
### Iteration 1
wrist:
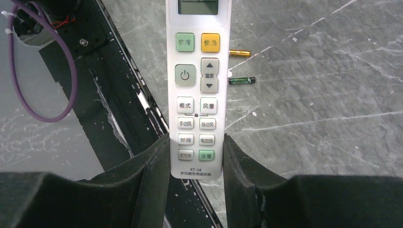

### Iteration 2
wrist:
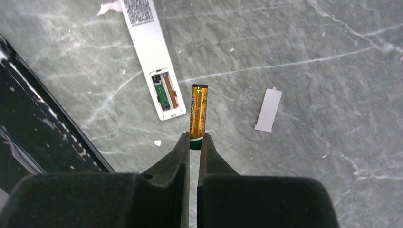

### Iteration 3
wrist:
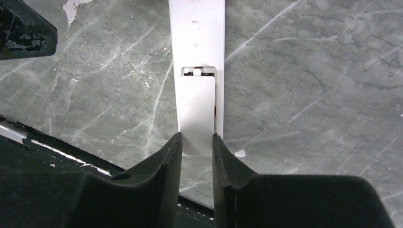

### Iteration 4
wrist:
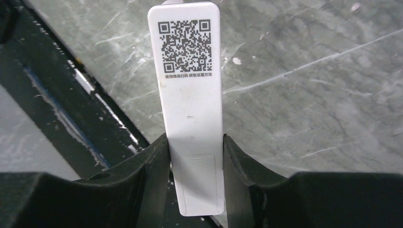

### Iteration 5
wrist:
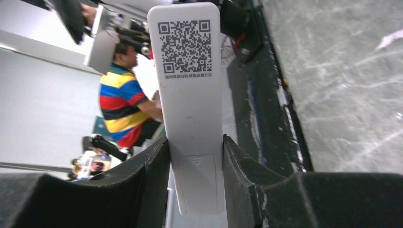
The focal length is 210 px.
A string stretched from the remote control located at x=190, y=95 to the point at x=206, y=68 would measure 0.017 m.
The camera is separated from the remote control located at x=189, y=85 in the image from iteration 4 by 0.112 m.
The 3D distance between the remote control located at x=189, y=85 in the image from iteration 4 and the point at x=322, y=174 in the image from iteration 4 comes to 0.087 m.
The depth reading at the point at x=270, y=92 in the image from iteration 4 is 0.183 m.
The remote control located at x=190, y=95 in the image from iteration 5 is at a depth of 0.114 m.
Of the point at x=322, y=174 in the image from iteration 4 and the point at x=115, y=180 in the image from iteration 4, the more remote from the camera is the point at x=115, y=180 in the image from iteration 4.
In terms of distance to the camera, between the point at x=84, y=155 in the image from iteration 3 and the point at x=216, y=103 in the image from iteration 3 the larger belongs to the point at x=84, y=155 in the image from iteration 3.
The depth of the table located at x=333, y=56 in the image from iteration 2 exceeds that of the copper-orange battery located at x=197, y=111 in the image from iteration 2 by 0.163 m.
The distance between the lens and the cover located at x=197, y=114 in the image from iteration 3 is 0.140 m.
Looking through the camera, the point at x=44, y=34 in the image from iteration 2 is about 0.236 m away.
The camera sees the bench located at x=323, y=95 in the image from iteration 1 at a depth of 0.335 m.
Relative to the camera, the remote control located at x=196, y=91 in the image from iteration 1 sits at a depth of 0.121 m.
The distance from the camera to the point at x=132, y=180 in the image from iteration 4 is 0.068 m.
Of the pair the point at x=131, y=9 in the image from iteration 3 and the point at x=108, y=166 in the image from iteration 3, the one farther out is the point at x=108, y=166 in the image from iteration 3.
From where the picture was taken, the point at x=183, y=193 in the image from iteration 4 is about 0.143 m away.
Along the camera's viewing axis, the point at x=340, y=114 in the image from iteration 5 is 0.214 m out.
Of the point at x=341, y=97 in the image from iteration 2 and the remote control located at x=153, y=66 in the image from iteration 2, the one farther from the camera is the point at x=341, y=97 in the image from iteration 2.
